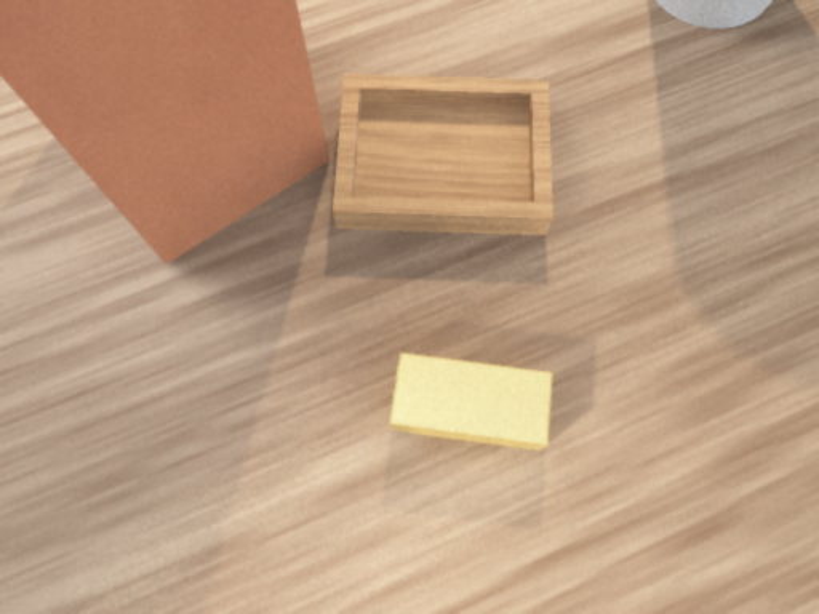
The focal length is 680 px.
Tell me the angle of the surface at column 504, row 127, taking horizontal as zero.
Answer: around 0°
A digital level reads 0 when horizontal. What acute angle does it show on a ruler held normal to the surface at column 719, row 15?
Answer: around 7°
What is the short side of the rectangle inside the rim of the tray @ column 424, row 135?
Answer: around 1.9 inches
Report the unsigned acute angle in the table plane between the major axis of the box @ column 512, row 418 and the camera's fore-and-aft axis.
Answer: around 82°
